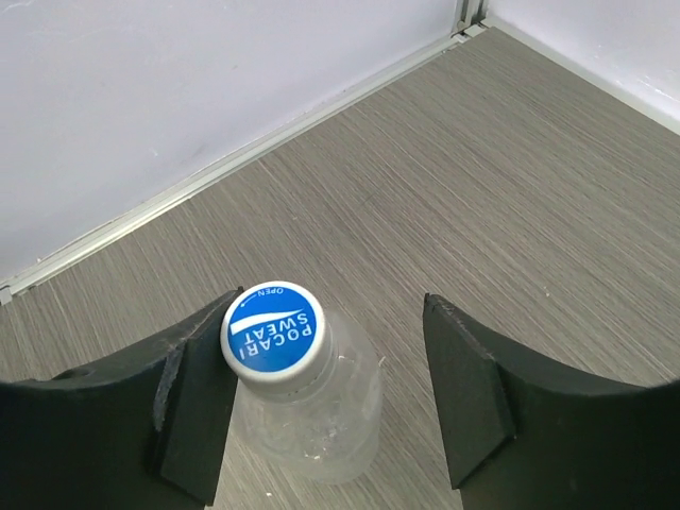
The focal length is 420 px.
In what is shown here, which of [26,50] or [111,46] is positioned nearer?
[26,50]

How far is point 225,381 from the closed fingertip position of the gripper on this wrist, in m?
0.05

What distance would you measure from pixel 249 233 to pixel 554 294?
0.875 ft

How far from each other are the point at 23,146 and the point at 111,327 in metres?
0.17

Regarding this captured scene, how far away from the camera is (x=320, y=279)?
35.5 centimetres

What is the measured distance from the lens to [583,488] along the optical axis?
5.8 centimetres

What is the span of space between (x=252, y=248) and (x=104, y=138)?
179mm

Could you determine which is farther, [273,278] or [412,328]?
[273,278]

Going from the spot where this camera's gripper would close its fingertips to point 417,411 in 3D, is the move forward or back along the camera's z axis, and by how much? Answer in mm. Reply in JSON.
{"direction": "forward", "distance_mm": 147}

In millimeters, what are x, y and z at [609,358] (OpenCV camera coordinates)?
(197, 77, 303)

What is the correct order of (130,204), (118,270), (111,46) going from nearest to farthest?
(111,46) < (118,270) < (130,204)

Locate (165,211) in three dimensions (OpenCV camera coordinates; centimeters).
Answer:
(-17.3, -4.2, 40.7)

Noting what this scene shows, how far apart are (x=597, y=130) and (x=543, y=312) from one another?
214 millimetres

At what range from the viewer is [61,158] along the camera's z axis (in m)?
0.38

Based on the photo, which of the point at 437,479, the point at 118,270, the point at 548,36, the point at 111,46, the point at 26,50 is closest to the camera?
the point at 437,479

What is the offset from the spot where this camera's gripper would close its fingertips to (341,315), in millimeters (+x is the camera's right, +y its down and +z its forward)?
(3, 31, 188)

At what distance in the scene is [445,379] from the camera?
0.395ft

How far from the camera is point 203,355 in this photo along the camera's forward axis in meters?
0.10

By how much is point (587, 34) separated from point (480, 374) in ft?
1.68

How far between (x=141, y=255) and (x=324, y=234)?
0.562 ft

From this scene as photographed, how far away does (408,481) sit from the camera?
275 mm

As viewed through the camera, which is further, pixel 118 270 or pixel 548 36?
pixel 548 36

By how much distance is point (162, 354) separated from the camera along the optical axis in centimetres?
8.8

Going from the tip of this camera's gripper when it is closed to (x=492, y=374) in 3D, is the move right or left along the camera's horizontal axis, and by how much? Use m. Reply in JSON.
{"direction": "right", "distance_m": 0.033}

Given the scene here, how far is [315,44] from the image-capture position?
17.92 inches

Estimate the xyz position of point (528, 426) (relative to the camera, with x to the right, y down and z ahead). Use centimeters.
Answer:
(3.1, 2.8, 6.7)

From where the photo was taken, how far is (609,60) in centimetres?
44.8
